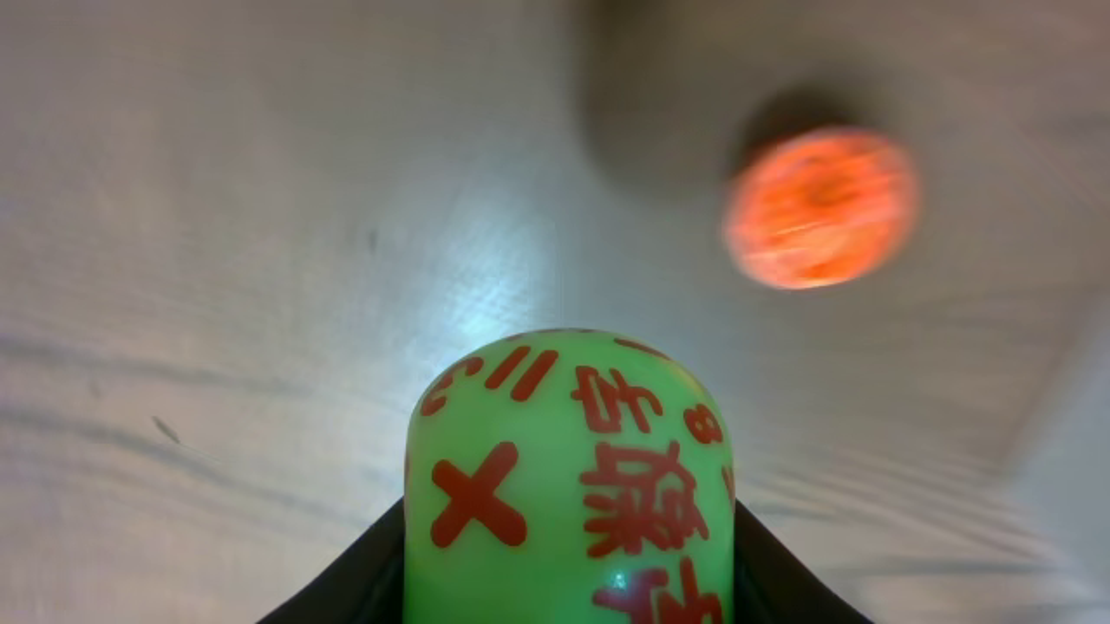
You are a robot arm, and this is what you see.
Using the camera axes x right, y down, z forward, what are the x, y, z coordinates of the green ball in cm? (0.1, 1.8, 6.9)
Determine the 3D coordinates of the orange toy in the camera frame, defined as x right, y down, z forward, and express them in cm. (8.6, -3.3, 18.3)
